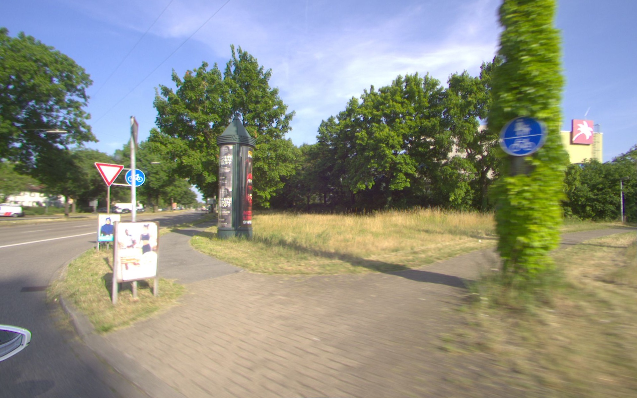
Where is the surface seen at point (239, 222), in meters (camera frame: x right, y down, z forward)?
(-3.39, 0.70, 13.92)

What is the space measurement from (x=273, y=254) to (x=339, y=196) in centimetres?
4102

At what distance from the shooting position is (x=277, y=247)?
10.4m

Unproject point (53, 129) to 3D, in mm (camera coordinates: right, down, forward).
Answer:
(-23038, -6305, 28228)

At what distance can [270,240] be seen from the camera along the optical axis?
11.9 meters

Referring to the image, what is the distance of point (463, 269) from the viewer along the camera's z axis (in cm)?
743

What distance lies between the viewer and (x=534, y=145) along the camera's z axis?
16.2 feet

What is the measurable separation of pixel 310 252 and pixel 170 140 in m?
15.8

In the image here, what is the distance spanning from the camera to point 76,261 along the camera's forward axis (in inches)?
353

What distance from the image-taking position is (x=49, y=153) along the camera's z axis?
92.9 feet

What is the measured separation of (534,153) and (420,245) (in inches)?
247

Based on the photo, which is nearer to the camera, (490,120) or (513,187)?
(490,120)

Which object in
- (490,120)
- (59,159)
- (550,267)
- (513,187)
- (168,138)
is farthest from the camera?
(59,159)

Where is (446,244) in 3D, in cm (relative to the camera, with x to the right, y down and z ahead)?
(457, 136, 1171)

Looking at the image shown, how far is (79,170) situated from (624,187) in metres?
48.7

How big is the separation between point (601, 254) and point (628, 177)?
20.6 meters

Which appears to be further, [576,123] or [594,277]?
[576,123]

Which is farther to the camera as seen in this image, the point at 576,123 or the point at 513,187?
the point at 576,123

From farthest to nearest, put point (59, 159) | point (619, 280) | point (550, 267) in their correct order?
point (59, 159), point (619, 280), point (550, 267)

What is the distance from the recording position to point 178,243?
1377 cm

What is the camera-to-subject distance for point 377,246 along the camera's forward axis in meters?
10.6

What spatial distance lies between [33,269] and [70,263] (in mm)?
878

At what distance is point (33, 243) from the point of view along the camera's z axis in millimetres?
13858
